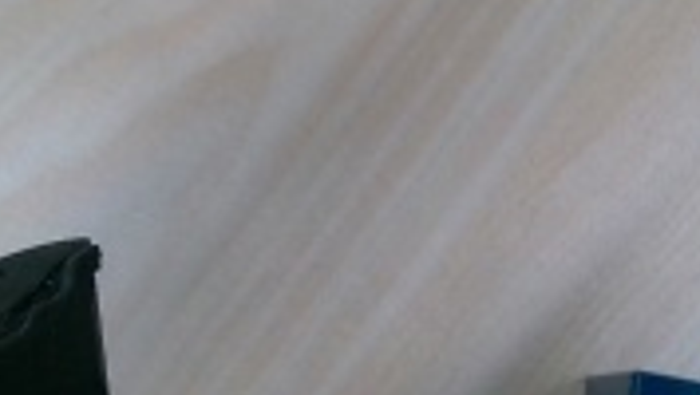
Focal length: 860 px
From the lens, point column 369, row 191 is about 16.0 cm away.
The camera sees point column 614, row 116 at a depth of 16.1 cm.
Relative to the camera, point column 686, row 29 sits at a depth of 16.4 cm.
